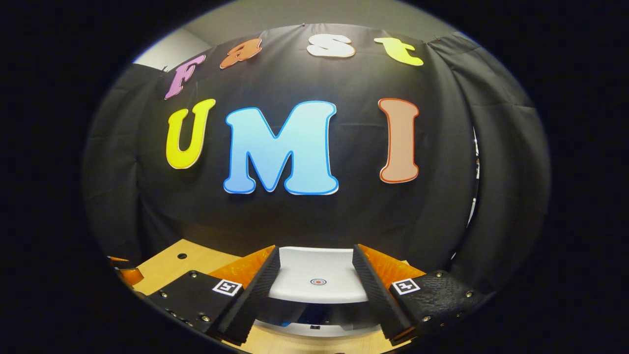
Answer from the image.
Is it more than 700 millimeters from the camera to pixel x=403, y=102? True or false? False
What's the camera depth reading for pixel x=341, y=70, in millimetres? 400 millimeters
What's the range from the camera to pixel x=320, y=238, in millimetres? 479 millimeters
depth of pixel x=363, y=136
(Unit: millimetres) 424 millimeters
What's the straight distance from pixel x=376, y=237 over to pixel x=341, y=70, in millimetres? 677 millimeters
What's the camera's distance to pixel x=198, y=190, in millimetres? 473 millimeters
